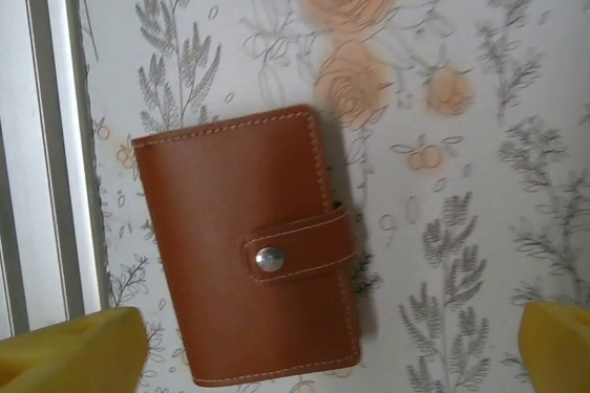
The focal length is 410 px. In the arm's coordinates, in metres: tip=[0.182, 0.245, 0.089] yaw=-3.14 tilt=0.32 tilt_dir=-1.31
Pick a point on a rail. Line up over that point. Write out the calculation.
Rail: pixel (42, 127)
Where the gripper would land: (344, 244)
Offset right in the image ≈ -0.133 m
Offset up in the image ≈ 0.044 m
Image right, in the arm's axes = (cos(yaw), sin(yaw)) = (cos(-3.14), sin(-3.14)) = (-1.000, -0.002)
Image up, in the arm's axes = (-sin(yaw), cos(yaw)) = (0.002, -1.000)
Move = offset right * image right + offset up * image up = -0.133 * (-1.000, -0.002) + 0.044 * (0.002, -1.000) = (0.133, -0.044) m
Target = tip + move = (0.182, 0.245) + (0.133, -0.044) = (0.315, 0.201) m
Length of the move = sqrt(0.133^2 + (-0.044)^2) = 0.140 m
Lined up already (within 0.02 m)? 0.140 >= 0.02, so no
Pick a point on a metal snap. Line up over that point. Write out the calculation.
Metal snap: pixel (270, 257)
Where the gripper would land: (344, 244)
Offset right in the image ≈ -0.027 m
Offset up in the image ≈ -0.004 m
Image right, in the arm's axes = (cos(yaw), sin(yaw)) = (cos(-3.14), sin(-3.14)) = (-1.000, -0.002)
Image up, in the arm's axes = (-sin(yaw), cos(yaw)) = (0.002, -1.000)
Move = offset right * image right + offset up * image up = -0.027 * (-1.000, -0.002) + (-0.004) * (0.002, -1.000) = (0.027, 0.004) m
Target = tip + move = (0.182, 0.245) + (0.027, 0.004) = (0.209, 0.249) m
Length of the move = sqrt(0.027^2 + 0.004^2) = 0.027 m
Lined up already (within 0.02 m)? 0.027 >= 0.02, so no
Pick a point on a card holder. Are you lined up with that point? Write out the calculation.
Card holder: pixel (231, 200)
Where the gripper would land: (344, 244)
Offset right in the image ≈ -0.042 m
Offset up in the image ≈ 0.016 m
Image right, in the arm's axes = (cos(yaw), sin(yaw)) = (cos(-3.14), sin(-3.14)) = (-1.000, -0.002)
Image up, in the arm's axes = (-sin(yaw), cos(yaw)) = (0.002, -1.000)
Move = offset right * image right + offset up * image up = -0.042 * (-1.000, -0.002) + 0.016 * (0.002, -1.000) = (0.042, -0.016) m
Target = tip + move = (0.182, 0.245) + (0.042, -0.016) = (0.224, 0.229) m
Length of the move = sqrt(0.042^2 + (-0.016)^2) = 0.045 m
Lined up (within 0.02 m)? 0.045 >= 0.02, so no
